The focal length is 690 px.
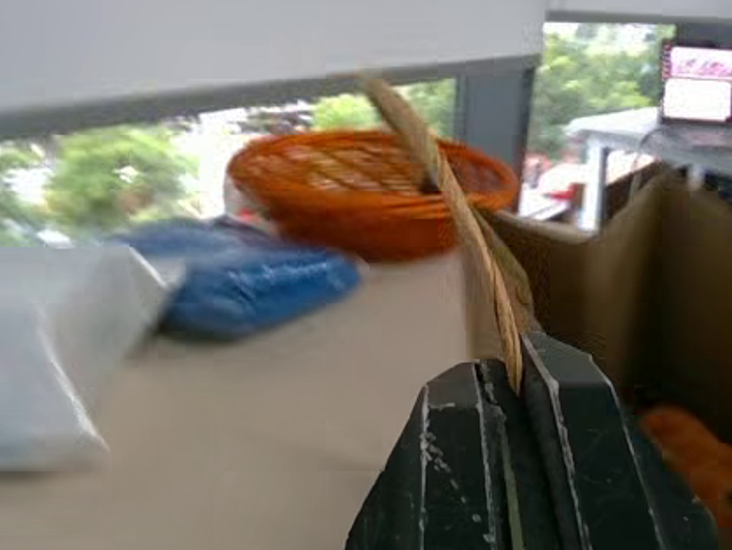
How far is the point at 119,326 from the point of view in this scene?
17.70 inches

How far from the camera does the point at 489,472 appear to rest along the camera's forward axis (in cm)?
6.3

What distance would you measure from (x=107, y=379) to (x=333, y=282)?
0.176 metres

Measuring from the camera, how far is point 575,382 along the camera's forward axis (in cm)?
7.2

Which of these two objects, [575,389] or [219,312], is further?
[219,312]

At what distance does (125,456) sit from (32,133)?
0.466m

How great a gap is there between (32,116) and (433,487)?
2.501 ft

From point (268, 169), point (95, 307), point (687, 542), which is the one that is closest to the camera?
point (687, 542)

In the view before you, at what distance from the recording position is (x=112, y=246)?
45.5cm

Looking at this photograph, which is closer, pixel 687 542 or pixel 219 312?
pixel 687 542

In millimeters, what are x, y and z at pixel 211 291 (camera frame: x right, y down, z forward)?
(-100, 12, 465)

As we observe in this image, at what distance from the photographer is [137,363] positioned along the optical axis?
46.9 cm

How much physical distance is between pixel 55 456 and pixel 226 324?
140 millimetres

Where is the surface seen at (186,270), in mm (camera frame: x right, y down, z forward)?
(-118, -2, 476)

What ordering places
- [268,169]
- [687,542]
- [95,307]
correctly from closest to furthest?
[687,542]
[95,307]
[268,169]

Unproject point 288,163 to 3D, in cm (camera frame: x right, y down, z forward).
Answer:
(-7.8, -11.2, 73.2)

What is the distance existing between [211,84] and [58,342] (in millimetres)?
551

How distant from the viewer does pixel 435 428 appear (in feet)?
0.225

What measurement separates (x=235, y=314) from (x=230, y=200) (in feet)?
0.693

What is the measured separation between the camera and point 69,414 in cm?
36.1

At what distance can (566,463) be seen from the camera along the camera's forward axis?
2.41 inches

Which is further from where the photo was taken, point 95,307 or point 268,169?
point 268,169

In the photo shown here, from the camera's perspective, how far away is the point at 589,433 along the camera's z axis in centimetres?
6.4
